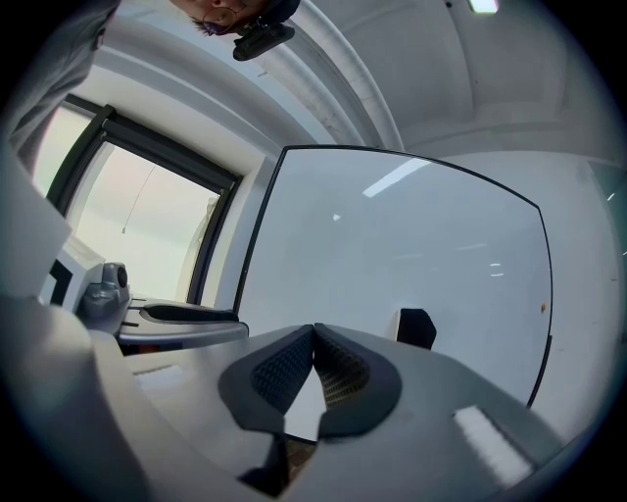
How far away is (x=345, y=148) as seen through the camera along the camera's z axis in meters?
0.431

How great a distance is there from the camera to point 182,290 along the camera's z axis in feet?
1.997

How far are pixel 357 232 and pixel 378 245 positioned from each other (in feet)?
0.196

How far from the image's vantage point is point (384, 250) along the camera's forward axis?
1.078 feet

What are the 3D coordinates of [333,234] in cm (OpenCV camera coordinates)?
(4.7, -3.7, 35.9)

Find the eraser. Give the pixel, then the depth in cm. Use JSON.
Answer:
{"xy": [415, 328], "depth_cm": 23.9}

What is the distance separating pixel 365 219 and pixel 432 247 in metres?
0.183

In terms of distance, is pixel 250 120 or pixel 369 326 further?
pixel 250 120

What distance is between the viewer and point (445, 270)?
0.290m

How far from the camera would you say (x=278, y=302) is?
338 mm

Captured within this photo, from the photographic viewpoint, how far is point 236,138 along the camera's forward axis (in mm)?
521

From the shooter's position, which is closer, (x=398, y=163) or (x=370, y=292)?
(x=370, y=292)

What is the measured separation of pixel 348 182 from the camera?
39.2cm

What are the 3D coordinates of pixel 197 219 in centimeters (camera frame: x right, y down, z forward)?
(-63.3, -16.8, 67.4)

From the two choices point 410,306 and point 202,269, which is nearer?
point 410,306

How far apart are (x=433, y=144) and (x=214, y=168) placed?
2.063 metres

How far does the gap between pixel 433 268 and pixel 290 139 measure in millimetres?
914

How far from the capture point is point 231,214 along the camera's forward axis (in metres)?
0.642
